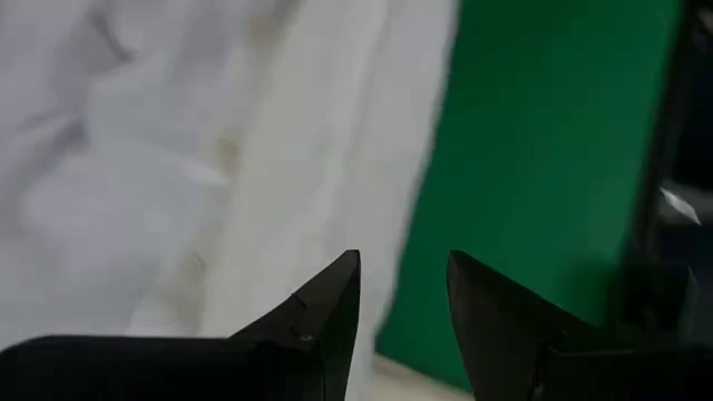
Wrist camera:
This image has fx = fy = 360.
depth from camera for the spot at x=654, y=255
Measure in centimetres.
Roughly 24.0 cm from the viewpoint.
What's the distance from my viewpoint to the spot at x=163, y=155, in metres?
Roughly 0.220 m from the viewpoint.
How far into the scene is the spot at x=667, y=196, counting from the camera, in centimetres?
25.0 cm, roughly.
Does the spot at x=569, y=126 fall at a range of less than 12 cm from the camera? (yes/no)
no
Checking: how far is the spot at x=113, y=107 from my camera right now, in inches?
Roughly 8.4 in.
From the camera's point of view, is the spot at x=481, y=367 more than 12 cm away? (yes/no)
no
